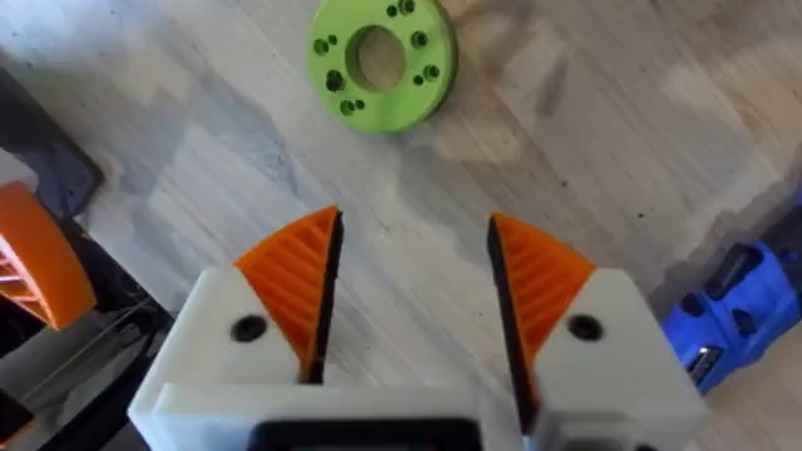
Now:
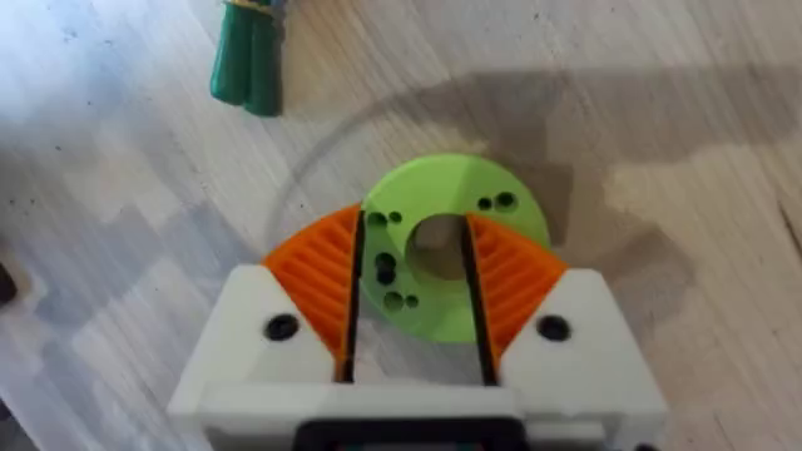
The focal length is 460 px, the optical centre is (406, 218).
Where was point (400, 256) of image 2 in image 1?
[342, 70]
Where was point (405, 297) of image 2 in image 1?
[355, 102]
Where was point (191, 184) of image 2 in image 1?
[195, 59]
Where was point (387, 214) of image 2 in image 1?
[326, 39]
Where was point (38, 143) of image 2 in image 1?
[87, 54]
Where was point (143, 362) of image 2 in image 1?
[198, 209]
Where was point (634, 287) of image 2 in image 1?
[528, 60]
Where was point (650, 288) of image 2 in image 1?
[541, 58]
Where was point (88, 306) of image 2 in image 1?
[152, 174]
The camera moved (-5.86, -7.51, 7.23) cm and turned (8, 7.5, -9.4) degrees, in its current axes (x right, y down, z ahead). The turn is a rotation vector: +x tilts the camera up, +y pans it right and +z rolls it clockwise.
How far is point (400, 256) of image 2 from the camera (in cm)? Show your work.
Match in image 1: (342, 70)
Lens distortion: small
With the camera's turn undone = (342, 70) rotated by (-8, -7.5, 9.4) degrees = (303, 122)
Disparity in y = 122 - 256 = -134 px
Pixels from centre = 122 - 218 = -96 px
Depth = (focal length * move down - pixels from centre * move ahead) / disparity = (460 * (-7.51) - (-96) * 7.23) / (-134) = (-3454.6 - (-694.08)) / (-134) = -2760.52 / (-134) = 20.6 cm
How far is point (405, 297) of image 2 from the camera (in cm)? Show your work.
Match in image 1: (355, 102)
Lens distortion: small
With the camera's turn undone = (355, 102) rotated by (-8, -7.5, 9.4) degrees = (310, 155)
Disparity in y = 155 - 297 = -142 px
Pixels from centre = 155 - 218 = -63 px
Depth = (focal length * move down - pixels from centre * move ahead) / disparity = (460 * (-7.51) - (-63) * 7.23) / (-142) = (-3454.6 - (-455.49)) / (-142) = -2999.11 / (-142) = 21.1 cm
